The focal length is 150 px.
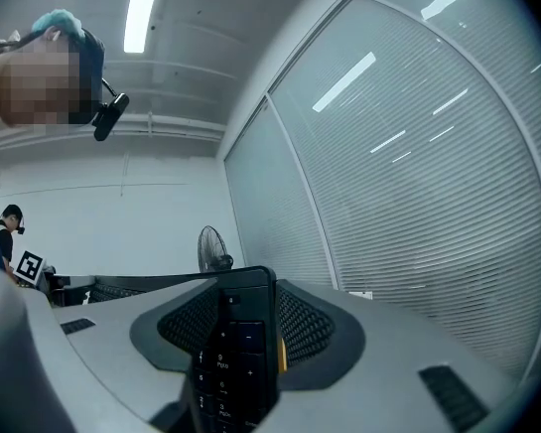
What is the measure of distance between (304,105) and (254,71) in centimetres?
88.9

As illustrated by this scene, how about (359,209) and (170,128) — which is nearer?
(359,209)

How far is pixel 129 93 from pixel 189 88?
86.6 centimetres

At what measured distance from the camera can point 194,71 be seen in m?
1.383

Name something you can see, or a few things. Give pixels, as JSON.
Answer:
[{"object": "number-pad keys", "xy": [231, 360]}]

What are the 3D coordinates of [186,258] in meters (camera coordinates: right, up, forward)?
(-0.915, -0.481, 1.479)

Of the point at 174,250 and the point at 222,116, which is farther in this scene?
the point at 222,116

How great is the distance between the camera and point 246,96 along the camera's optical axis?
130.5 cm

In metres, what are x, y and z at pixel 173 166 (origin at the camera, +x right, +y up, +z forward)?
(-1.285, 0.660, 1.679)

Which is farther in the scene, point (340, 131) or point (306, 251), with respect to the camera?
point (306, 251)

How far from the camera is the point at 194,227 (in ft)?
5.322

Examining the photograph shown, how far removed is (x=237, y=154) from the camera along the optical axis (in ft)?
5.244

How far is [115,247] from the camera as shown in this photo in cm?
107.3

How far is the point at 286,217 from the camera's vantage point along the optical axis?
43.96 inches

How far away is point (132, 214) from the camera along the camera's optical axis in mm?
1258

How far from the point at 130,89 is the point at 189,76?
0.844 meters

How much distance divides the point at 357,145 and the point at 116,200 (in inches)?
87.45

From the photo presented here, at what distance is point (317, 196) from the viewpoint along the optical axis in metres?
0.895
